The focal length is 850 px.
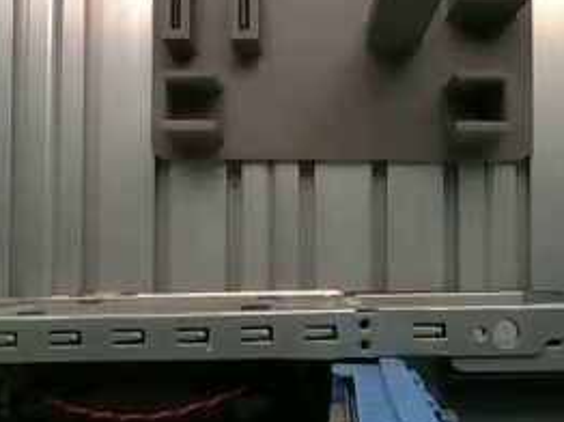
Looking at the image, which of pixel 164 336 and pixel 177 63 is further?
pixel 177 63

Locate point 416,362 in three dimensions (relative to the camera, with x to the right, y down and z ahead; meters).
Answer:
(0.049, 0.055, 0.304)

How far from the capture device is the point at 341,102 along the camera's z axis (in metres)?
0.47

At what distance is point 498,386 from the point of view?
302 millimetres

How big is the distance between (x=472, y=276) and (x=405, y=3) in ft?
0.52

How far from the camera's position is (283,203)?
0.47m

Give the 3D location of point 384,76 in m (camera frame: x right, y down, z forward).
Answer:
(0.056, -0.073, 0.466)

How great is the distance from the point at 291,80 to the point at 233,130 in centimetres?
4.2

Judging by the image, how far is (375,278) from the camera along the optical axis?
46.4 centimetres

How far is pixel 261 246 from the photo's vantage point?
46.8 centimetres

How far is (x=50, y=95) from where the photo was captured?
0.48m

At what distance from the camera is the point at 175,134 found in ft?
1.43

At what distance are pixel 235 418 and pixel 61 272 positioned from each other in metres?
0.12

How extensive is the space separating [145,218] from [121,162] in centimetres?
3.4

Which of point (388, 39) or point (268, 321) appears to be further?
point (388, 39)

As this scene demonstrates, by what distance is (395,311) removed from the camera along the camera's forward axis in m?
0.29

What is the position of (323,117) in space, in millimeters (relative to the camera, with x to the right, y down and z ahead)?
(23, -51, 466)

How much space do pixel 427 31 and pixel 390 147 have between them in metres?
0.07

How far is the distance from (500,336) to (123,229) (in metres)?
0.24

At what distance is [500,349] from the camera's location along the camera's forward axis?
28.9 centimetres

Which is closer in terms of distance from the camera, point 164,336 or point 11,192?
point 164,336
